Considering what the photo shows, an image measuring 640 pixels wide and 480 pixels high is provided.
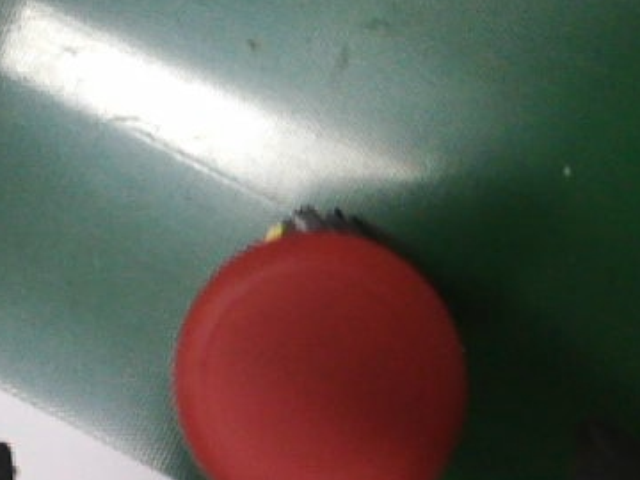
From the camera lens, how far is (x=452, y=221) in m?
0.182

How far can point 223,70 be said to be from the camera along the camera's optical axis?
0.608 feet

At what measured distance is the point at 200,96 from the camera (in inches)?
7.31

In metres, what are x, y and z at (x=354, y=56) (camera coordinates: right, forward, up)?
(0.007, 0.183, 0.038)

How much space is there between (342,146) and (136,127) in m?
0.044

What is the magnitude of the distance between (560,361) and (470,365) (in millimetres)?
18

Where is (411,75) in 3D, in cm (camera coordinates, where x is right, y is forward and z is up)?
(1.9, 18.2, 3.4)

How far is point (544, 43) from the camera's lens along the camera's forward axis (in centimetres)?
18.0

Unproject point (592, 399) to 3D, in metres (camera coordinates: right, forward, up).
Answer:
(0.056, 0.181, -0.033)

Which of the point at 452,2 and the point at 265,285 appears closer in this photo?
the point at 265,285

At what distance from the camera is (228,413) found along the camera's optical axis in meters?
0.129

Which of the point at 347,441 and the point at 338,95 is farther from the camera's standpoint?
the point at 338,95

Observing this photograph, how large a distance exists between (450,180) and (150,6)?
0.073 meters

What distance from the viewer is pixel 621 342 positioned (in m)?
0.180

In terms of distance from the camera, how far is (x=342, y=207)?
0.184 meters

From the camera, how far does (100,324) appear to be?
0.189 m

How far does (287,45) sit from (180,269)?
0.172 feet

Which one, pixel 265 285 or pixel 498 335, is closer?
pixel 265 285

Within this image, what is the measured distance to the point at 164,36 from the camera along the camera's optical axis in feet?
0.610

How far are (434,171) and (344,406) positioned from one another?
2.75 inches

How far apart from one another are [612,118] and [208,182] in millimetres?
83
